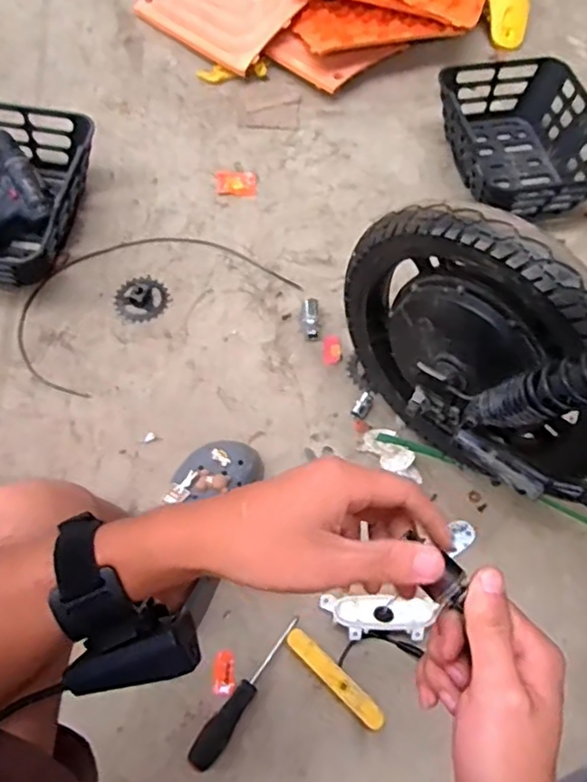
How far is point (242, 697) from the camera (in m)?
0.73
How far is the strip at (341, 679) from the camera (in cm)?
75.6
